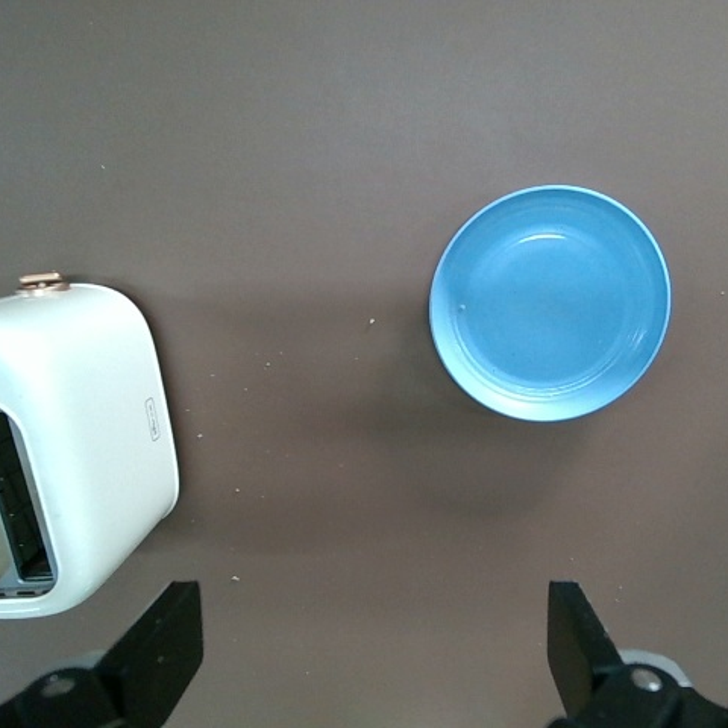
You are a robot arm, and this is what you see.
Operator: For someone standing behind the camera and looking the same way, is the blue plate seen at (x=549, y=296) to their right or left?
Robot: right
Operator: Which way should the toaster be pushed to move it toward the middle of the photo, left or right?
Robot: right
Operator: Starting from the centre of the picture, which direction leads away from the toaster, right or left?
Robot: right
